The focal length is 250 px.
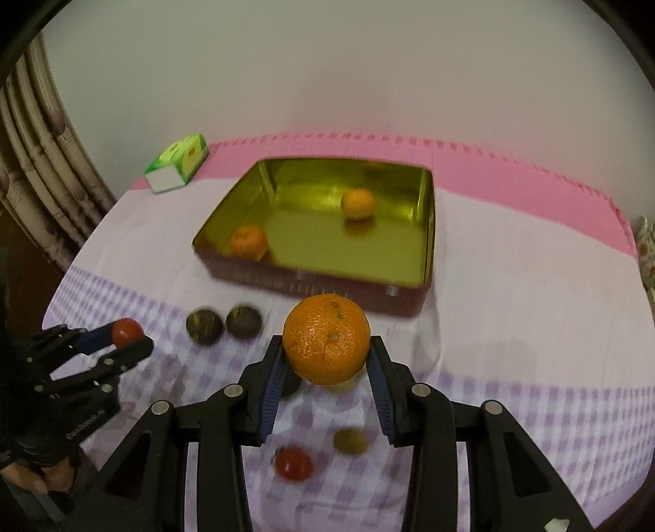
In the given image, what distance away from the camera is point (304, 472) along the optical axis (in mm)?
135

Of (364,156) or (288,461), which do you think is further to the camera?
(364,156)

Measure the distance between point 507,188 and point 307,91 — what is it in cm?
38.4

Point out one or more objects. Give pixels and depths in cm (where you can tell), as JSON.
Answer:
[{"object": "pink mat", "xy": [512, 180], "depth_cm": 30.4}, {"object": "gold-lined red tin", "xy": [428, 213]}]

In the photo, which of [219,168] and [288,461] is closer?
[288,461]

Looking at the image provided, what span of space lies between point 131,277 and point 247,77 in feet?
1.402

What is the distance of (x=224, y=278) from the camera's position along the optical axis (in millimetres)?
257

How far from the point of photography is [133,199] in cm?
45.0

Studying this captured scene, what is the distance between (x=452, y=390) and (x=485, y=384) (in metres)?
0.036

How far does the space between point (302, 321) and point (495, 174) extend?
1.314 feet

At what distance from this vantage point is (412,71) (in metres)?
0.294

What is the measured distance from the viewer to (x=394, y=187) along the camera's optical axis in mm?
299

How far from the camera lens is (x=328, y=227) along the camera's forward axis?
29.0 cm

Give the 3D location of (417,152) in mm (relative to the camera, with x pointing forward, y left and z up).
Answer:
(367, -155, 210)

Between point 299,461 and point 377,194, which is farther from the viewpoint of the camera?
point 377,194

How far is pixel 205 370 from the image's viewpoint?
208mm

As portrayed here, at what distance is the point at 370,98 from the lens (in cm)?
35.9

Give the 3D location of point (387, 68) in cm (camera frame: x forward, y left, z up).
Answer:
(30.4, -10.3, 35.0)
